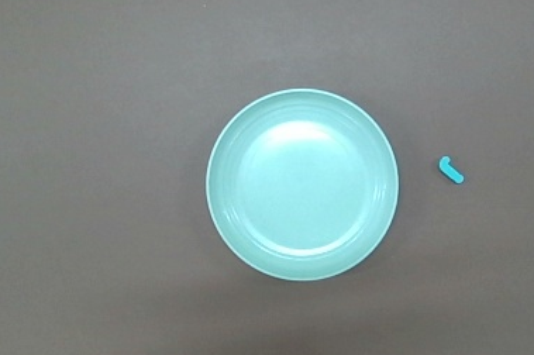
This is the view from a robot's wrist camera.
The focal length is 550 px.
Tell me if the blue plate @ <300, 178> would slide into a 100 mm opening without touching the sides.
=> No.
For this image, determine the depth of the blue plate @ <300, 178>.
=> Roughly 581 mm.
